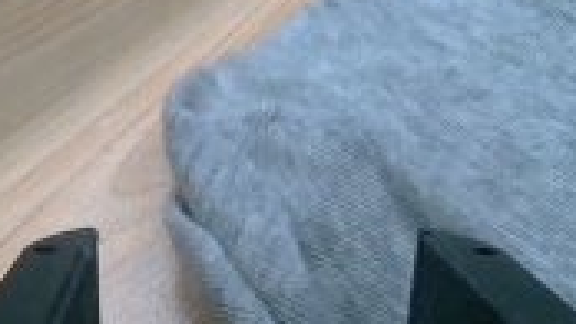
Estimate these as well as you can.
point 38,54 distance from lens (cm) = 15.5
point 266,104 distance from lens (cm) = 12.2
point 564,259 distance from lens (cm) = 10.3
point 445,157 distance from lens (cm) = 11.1
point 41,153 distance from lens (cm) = 13.8
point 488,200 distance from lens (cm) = 10.7
